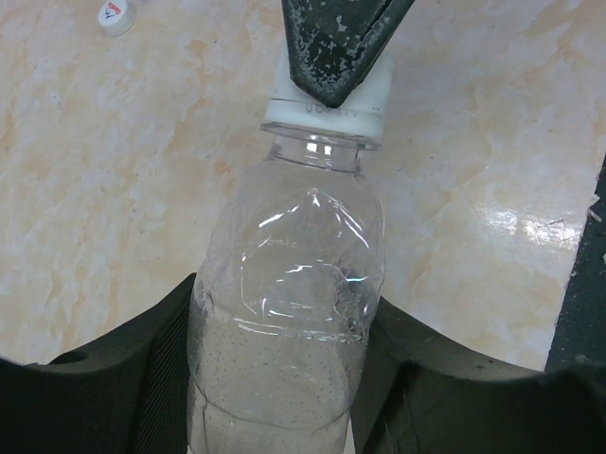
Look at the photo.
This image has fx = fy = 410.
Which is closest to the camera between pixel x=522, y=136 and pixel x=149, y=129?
pixel x=522, y=136
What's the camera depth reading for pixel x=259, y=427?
0.094 m
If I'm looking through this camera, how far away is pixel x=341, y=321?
0.092 m
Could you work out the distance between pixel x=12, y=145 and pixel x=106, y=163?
0.121 m
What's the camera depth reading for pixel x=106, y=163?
0.312 m
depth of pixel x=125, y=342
0.081 m
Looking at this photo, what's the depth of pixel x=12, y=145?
0.354 m
